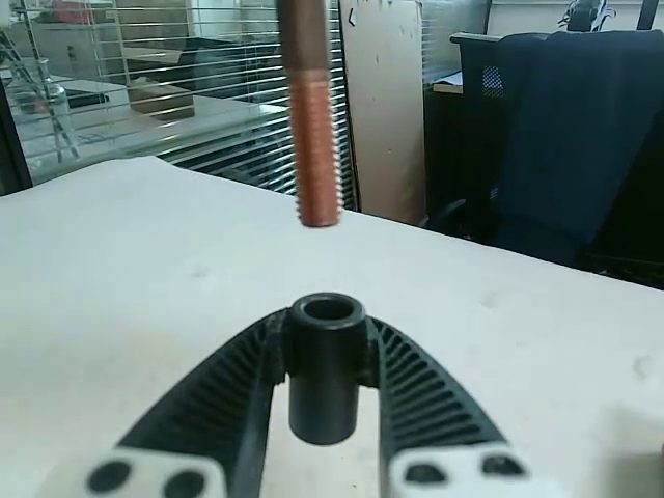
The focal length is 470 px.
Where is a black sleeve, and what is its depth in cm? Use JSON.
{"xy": [326, 372], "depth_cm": 12.1}
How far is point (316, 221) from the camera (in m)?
0.104
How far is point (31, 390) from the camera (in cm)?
29.0
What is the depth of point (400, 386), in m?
0.099
